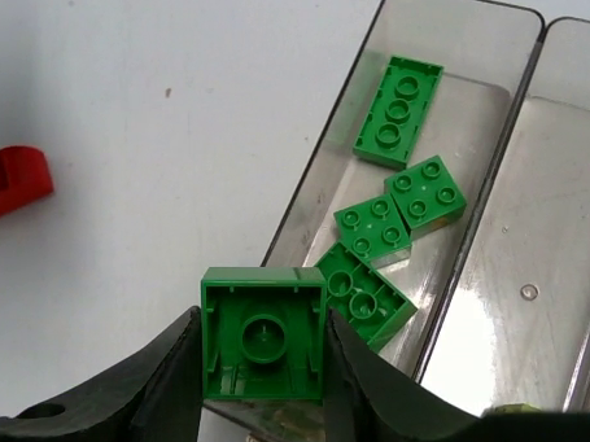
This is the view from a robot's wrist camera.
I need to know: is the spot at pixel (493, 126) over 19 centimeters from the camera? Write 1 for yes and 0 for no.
1
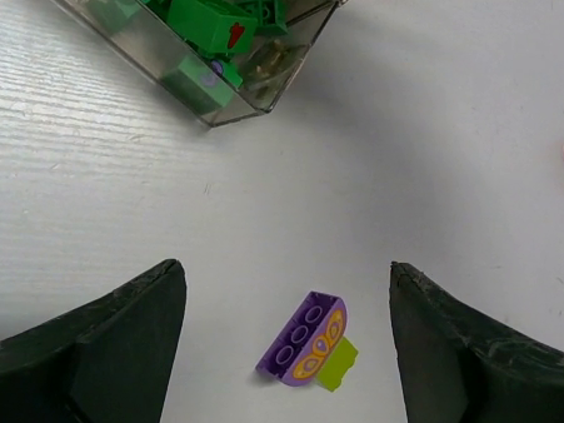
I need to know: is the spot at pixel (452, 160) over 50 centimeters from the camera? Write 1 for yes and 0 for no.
0
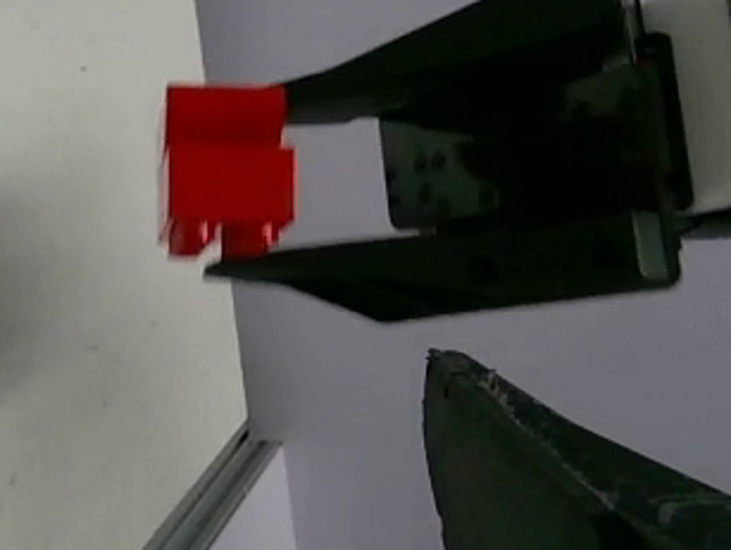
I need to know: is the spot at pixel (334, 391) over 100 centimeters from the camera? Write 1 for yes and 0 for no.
0
